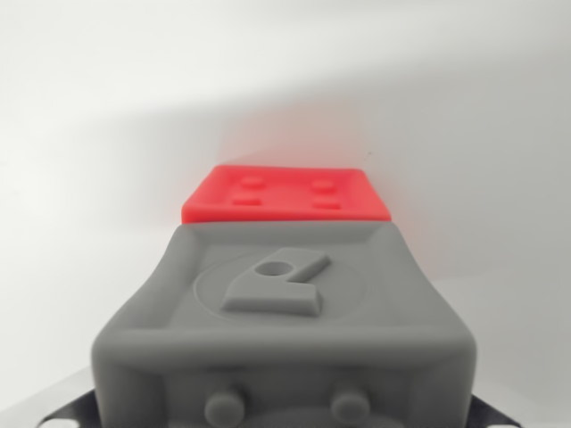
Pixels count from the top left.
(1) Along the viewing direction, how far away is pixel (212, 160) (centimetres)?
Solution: About 16.3 cm.
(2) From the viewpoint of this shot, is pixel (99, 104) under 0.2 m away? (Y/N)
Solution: Y.
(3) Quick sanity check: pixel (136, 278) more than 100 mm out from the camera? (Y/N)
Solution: Y.
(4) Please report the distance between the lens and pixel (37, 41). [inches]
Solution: About 6.0 in.
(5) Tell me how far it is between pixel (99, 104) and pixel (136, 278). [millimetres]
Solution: About 66 mm.
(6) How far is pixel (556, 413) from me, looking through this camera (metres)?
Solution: About 0.193 m.
